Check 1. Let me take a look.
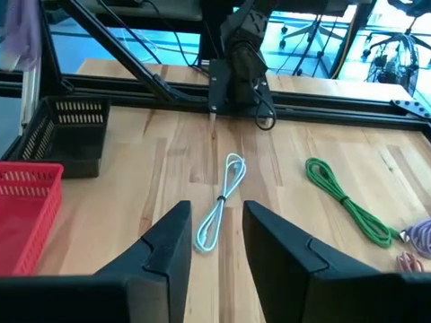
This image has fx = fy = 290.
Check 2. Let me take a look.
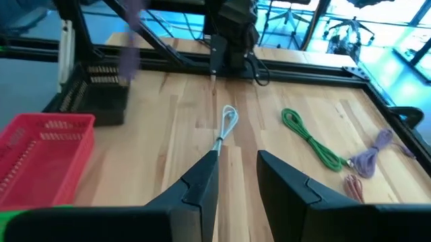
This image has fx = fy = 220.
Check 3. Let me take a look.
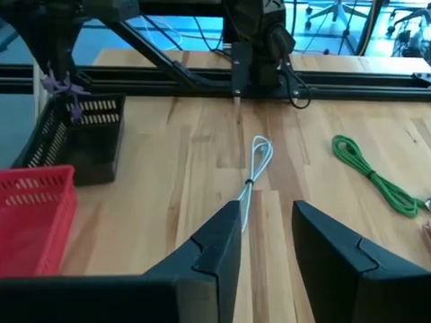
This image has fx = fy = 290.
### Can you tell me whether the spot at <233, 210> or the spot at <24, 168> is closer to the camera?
spot at <233, 210>

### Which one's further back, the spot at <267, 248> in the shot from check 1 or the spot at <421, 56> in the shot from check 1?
spot at <421, 56> in the shot from check 1

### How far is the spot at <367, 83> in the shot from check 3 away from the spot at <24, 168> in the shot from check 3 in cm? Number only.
61.0

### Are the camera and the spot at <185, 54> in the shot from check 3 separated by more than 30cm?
Yes

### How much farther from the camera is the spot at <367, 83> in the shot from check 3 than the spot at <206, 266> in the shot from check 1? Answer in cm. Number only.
22.8

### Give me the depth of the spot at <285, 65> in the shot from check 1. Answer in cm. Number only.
276.3

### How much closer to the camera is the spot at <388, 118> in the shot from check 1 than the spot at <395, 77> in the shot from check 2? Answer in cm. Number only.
183.7

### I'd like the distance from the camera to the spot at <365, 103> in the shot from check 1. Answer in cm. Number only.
62.4

